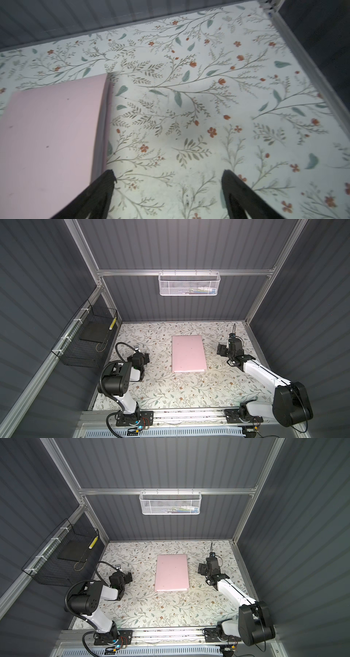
Question: How far across, left or right, is the folder near (47,142) from the jaws?
A: left 22 cm B: right 22 cm
Answer: A

Question: what is distance of the folder near (47,142) to the camera
A: 50 cm B: 23 cm
Answer: B

